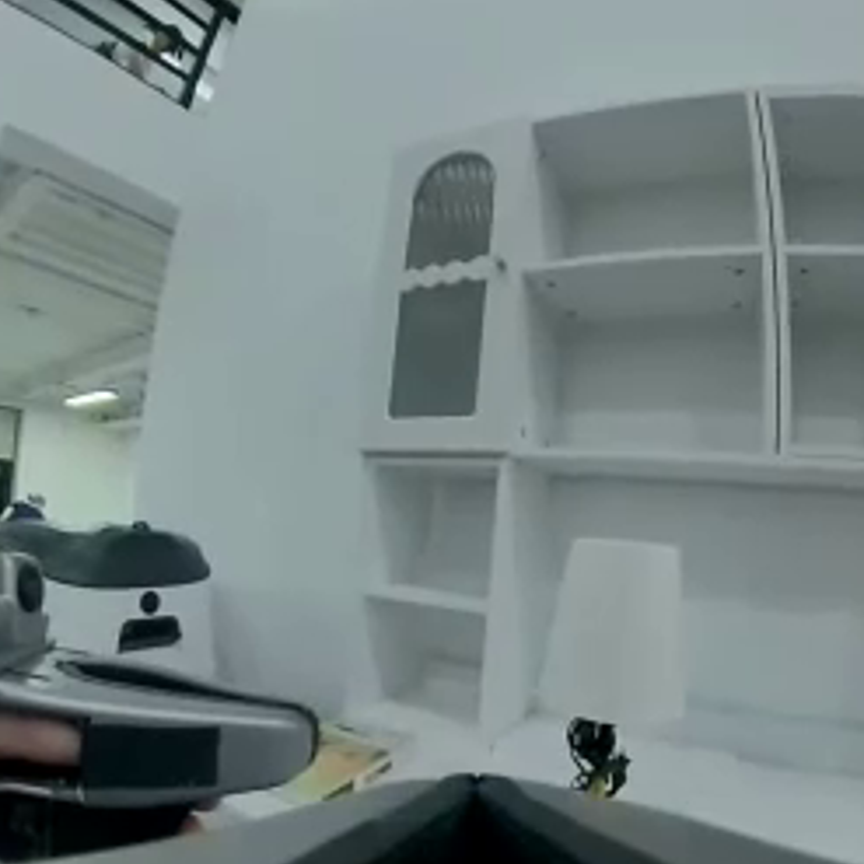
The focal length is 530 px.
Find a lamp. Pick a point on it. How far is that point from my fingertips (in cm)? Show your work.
Where the fingertips would meet: at (437, 761), depth: about 10.7 cm
Lamp: at (603, 659), depth: about 50.2 cm
Forward = object depth - fingertip depth = 50.2 - 10.7 = 39.5 cm
Right of the fingertips: about 13.9 cm
Down from the fingertips: about 9.2 cm
Distance = sqrt(forward^2 + right^2 + down^2) = sqrt(39.5^2 + 13.9^2 + 9.2^2) = 42.9 cm
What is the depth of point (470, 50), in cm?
122.4
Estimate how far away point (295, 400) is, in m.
1.421
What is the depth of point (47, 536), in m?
1.041
